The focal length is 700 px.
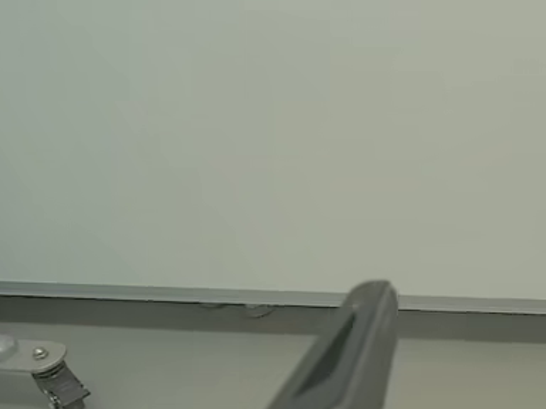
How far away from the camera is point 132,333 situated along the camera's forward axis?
96.9 centimetres

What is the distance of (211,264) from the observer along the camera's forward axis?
85.8 cm

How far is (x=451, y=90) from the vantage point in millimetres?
654

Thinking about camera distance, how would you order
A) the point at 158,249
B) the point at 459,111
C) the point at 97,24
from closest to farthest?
the point at 459,111 < the point at 97,24 < the point at 158,249

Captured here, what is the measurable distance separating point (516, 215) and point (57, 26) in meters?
0.481

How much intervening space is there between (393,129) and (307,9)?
5.29 inches

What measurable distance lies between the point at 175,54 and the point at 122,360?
1.268ft

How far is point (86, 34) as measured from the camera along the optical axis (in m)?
0.769

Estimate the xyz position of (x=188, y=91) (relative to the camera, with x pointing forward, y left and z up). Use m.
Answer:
(0.758, 0.077, 0.110)

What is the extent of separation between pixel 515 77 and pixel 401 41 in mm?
110

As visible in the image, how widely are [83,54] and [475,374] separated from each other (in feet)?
1.693

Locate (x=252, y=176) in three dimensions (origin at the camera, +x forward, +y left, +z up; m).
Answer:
(0.780, 0.018, 0.028)

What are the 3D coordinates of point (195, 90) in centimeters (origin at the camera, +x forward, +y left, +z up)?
(75.5, 7.0, 11.2)

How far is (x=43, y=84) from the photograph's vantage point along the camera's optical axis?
2.673 feet

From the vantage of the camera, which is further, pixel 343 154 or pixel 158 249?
pixel 158 249

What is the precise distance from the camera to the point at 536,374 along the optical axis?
723mm

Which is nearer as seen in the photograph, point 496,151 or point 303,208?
point 496,151

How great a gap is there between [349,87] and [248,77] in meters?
0.099

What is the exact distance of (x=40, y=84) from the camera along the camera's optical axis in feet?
2.677

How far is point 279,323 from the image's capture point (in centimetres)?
92.1

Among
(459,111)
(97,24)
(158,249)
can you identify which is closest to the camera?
(459,111)

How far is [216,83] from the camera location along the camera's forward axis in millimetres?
742

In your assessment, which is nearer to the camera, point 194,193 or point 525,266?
point 525,266
